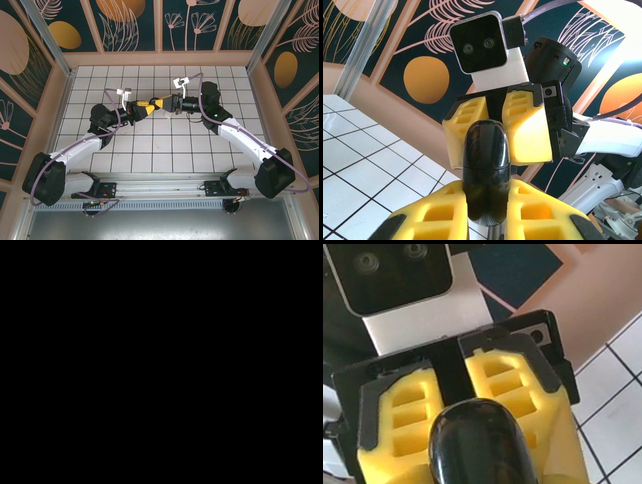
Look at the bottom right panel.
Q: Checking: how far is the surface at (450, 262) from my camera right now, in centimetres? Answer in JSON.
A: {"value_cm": 16.8}
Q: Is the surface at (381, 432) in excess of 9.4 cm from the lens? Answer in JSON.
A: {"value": true}
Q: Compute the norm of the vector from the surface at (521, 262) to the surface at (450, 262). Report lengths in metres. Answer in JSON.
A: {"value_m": 0.552}
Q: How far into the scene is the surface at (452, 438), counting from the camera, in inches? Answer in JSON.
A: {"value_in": 3.5}
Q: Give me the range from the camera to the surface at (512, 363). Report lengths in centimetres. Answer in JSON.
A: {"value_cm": 15.5}
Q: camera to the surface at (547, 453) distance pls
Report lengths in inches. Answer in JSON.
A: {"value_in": 4.6}
